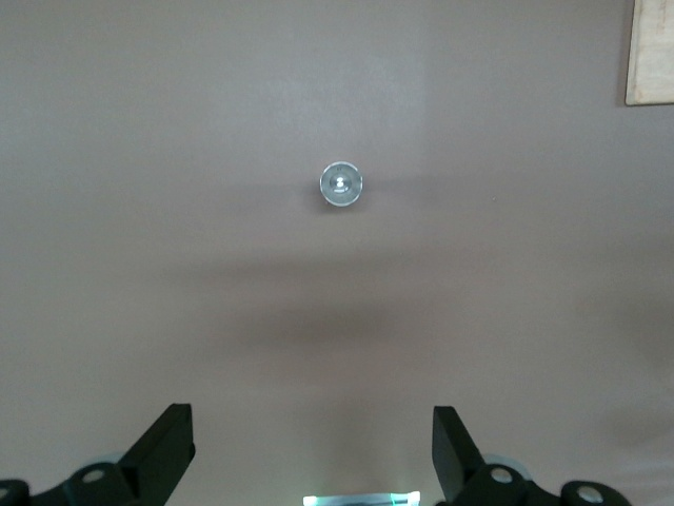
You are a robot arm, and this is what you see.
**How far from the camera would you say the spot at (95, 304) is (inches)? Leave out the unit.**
23.4

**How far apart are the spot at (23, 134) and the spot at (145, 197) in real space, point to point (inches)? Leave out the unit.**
6.8

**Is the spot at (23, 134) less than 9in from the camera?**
No.

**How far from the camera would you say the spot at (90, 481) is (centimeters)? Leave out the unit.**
10.1

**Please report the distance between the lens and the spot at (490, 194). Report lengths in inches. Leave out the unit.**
23.0

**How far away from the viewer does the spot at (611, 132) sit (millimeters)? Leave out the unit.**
572

